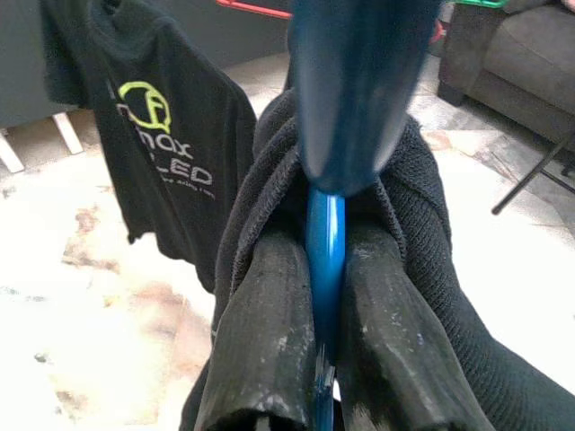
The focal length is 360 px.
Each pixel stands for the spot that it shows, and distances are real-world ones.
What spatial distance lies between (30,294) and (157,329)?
32.3 cm

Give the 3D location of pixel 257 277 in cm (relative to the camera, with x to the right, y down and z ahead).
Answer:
(-0.6, 1.1, 6.7)

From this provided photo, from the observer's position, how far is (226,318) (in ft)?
0.21

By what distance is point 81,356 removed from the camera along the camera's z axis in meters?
0.77

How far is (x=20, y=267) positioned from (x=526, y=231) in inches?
56.72

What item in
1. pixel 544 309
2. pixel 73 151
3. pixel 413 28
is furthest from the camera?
pixel 73 151

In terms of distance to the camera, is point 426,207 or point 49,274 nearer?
point 426,207

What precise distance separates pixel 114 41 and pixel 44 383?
2.335 feet

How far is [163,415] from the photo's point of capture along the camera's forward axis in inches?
28.37

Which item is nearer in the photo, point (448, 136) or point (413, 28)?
point (413, 28)

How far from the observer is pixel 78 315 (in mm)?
825

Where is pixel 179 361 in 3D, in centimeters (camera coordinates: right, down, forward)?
(-24.1, 31.2, 78.6)

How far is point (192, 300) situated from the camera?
87.8 cm

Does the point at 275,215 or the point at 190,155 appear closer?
the point at 275,215

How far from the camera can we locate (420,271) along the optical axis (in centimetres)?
9.6

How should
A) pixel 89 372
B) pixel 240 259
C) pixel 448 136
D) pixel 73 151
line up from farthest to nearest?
pixel 448 136 → pixel 73 151 → pixel 89 372 → pixel 240 259

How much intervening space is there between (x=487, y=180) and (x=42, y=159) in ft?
4.81

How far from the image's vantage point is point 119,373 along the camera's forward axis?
0.76 meters

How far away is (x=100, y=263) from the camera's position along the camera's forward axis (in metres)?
0.91

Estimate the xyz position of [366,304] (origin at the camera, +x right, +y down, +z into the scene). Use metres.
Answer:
(0.013, 0.015, 0.061)

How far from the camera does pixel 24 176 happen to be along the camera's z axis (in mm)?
1051

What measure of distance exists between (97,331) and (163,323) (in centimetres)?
14.5

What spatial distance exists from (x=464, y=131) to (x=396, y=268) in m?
1.53
